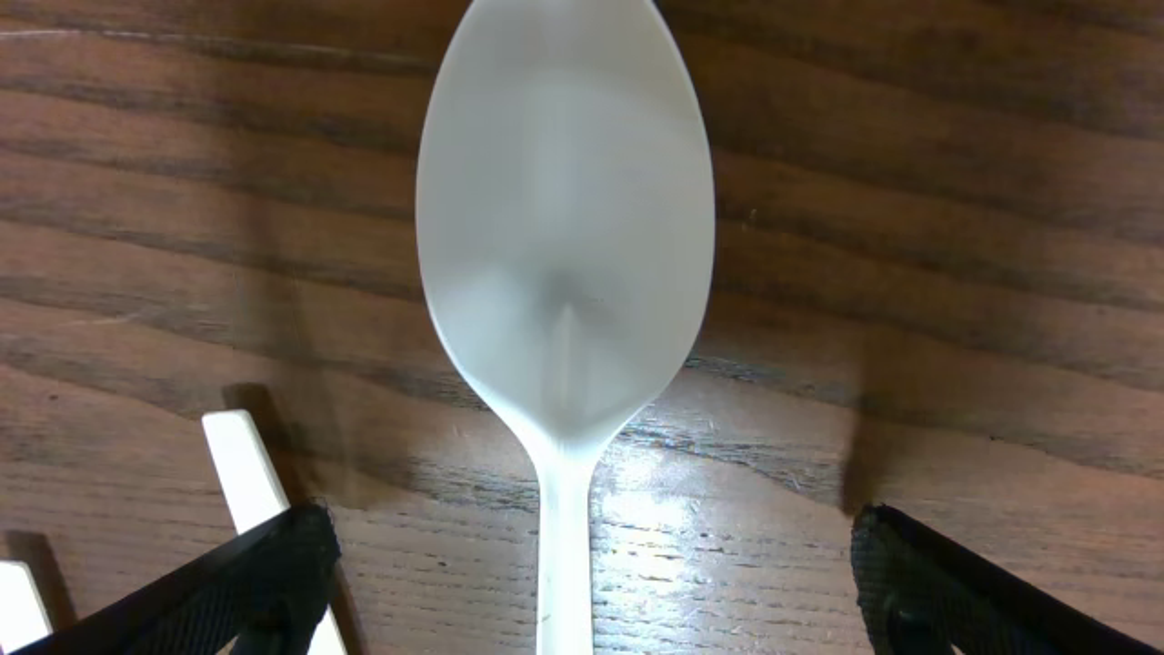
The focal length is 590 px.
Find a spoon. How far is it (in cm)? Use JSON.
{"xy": [564, 237], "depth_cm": 8.0}
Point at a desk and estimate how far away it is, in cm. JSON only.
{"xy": [946, 217], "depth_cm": 8.2}
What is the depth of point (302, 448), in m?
0.100
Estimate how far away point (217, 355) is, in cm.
9.4
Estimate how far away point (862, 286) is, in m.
0.086
